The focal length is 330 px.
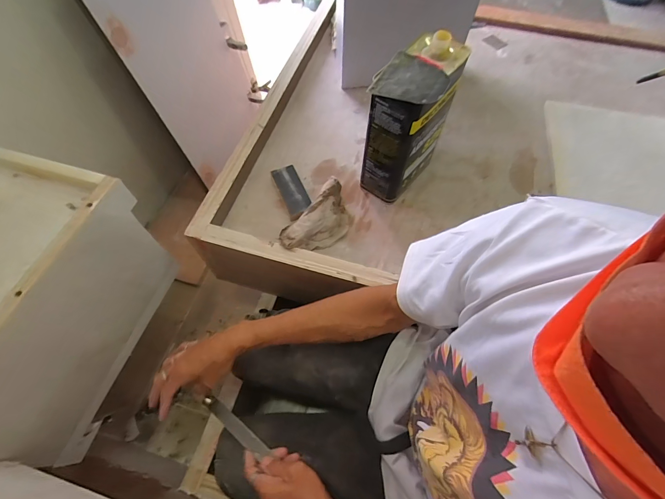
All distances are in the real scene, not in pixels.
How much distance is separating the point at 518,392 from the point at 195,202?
1.058 metres

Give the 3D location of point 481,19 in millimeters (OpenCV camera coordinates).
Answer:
(487, -749, 1064)

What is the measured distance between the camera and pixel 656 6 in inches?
47.15

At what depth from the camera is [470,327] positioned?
30.1cm

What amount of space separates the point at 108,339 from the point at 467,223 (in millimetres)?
572

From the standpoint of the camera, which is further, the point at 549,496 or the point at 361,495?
the point at 361,495

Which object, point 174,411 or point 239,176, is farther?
point 174,411

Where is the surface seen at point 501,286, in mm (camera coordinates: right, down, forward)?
(137, 30, 265)

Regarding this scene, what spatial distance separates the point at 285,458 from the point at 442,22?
105.8 centimetres

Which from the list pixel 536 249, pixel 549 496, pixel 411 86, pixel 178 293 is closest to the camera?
pixel 549 496

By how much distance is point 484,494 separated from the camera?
10.00 inches

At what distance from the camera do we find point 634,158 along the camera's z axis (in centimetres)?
74.8

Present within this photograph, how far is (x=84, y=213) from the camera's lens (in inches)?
17.25

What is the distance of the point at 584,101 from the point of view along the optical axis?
0.886 m

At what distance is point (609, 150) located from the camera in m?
0.764

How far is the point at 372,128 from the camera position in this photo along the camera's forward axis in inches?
21.60

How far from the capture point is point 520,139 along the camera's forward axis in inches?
30.63

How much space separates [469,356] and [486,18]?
121.9cm

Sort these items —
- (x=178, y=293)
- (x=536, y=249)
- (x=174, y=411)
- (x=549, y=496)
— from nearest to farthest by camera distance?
(x=549, y=496) → (x=536, y=249) → (x=174, y=411) → (x=178, y=293)

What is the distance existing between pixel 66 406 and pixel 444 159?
82.4 centimetres

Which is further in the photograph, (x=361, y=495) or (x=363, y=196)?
(x=363, y=196)

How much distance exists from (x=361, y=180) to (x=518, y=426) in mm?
531

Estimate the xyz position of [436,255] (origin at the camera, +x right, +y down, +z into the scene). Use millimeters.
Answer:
(124, 7, 391)
